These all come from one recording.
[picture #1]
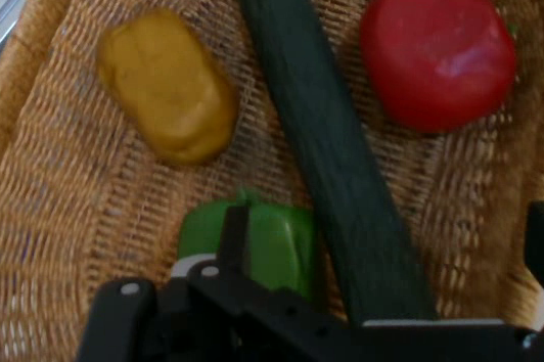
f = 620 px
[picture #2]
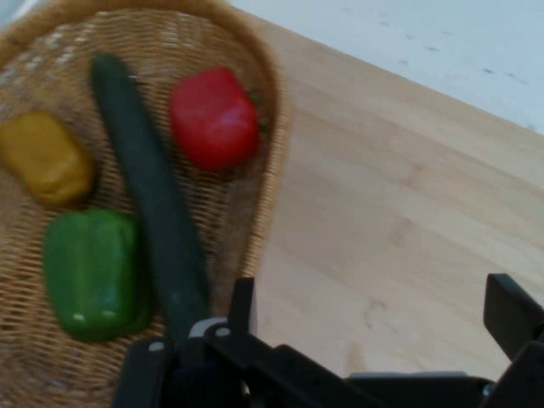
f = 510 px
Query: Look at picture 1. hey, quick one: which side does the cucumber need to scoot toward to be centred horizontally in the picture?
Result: left
